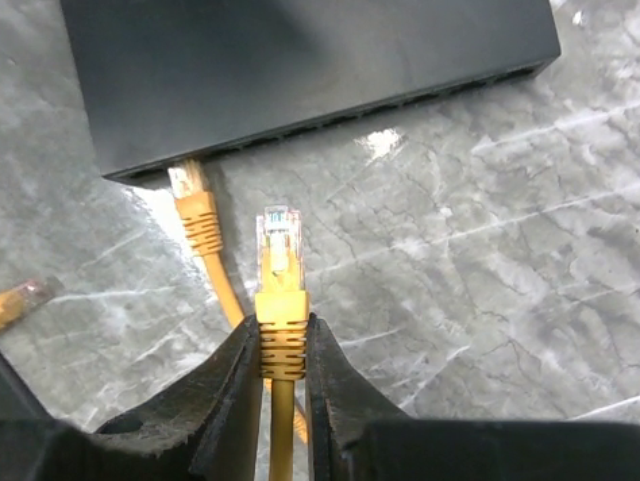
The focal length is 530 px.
Measure how far point (155, 141) and point (376, 410) are from each other. [mm] Tell me briefly.
=> roughly 133 millimeters
What's the depth of point (376, 410) in this frame? [mm] Tell me briefly.
=> 83 millimeters from the camera.
what depth is point (155, 141) at
[mm] Tell me briefly.
=> 182 millimeters.
Find the distance between point (173, 95) and point (100, 227). [mm] Tell me briefly.
=> Somewhere around 64 millimeters.
is point (20, 135) nearer to camera compared to point (173, 95)
Reply YES or NO.
=> NO
I'd like to know the distance between point (23, 2) and point (18, 361). [mm] Answer in a sentence.
=> That's roughly 145 millimeters.
Camera distance of point (23, 2)? [mm] Tell me briefly.
=> 211 millimeters or so.
